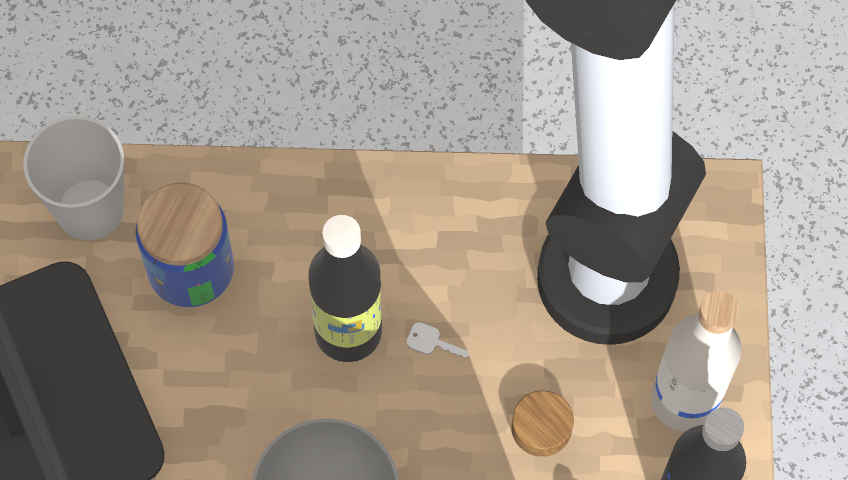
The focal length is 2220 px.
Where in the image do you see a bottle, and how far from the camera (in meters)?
(709,450), 1.715 meters

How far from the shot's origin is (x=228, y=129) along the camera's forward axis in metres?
3.01

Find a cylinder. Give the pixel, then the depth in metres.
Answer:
(542, 423), 1.910 metres

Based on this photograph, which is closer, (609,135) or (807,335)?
(609,135)

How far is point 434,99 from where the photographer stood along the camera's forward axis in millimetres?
3030

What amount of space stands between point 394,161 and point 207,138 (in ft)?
3.33

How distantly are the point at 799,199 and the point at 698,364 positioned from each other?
4.037 feet

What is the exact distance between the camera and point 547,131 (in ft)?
9.89

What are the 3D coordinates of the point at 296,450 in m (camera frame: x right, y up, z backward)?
(-0.109, -0.181, -1.902)

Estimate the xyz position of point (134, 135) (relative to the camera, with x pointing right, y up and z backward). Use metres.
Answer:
(-0.393, 0.142, -3.005)

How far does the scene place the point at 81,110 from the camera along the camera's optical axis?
3.02m

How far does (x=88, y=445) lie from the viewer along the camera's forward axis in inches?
75.38

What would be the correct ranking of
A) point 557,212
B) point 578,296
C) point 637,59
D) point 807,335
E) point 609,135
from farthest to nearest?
point 807,335 → point 578,296 → point 557,212 → point 609,135 → point 637,59

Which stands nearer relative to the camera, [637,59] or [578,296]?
[637,59]

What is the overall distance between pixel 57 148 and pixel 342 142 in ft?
3.52

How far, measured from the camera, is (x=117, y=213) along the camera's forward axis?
1.97 m

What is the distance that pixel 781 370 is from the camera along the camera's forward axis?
2.89 metres

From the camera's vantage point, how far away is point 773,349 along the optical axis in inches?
114.14

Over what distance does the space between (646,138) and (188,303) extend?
504 millimetres
